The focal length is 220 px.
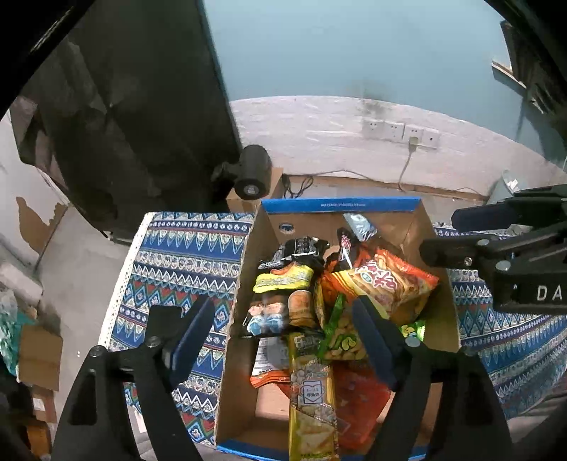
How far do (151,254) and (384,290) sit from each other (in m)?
0.423

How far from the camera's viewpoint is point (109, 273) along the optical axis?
87.8 centimetres

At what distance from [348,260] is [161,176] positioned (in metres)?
0.485

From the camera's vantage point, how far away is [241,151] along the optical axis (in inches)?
33.77

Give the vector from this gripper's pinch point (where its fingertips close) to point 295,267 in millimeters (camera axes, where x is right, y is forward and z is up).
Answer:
(14, 94, 5)

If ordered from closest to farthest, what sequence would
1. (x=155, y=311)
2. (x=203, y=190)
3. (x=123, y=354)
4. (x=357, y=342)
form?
1. (x=123, y=354)
2. (x=357, y=342)
3. (x=155, y=311)
4. (x=203, y=190)

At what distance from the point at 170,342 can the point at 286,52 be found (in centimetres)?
79.9

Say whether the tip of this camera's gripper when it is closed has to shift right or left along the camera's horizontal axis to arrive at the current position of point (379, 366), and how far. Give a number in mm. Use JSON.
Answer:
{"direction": "right", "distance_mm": 40}

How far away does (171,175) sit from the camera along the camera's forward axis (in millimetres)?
510

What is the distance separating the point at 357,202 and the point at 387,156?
69.9cm

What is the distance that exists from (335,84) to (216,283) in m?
0.720

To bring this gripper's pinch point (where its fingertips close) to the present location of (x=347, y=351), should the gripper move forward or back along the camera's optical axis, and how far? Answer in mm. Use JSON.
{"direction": "forward", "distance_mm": 45}

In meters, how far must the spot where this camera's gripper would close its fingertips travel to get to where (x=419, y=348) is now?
0.085

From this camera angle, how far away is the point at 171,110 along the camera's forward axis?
0.435 m

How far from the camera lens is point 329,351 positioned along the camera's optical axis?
7.08 inches

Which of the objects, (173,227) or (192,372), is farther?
(173,227)

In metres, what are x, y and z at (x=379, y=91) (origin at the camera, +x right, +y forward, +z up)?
(0.341, 0.577, 0.516)

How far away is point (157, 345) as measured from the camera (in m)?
0.068

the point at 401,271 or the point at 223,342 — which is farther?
the point at 223,342

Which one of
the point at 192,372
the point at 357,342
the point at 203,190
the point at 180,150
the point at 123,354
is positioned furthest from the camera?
the point at 203,190

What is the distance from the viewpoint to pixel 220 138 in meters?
0.705

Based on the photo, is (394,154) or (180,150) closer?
(180,150)

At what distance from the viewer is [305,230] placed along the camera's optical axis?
337mm

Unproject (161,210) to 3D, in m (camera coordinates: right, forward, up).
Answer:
(-0.325, 0.519, 0.078)

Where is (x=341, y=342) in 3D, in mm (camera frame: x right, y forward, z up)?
(56, 182, -96)

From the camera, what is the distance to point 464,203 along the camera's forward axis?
2.690 feet

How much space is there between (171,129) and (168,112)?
0.048 meters
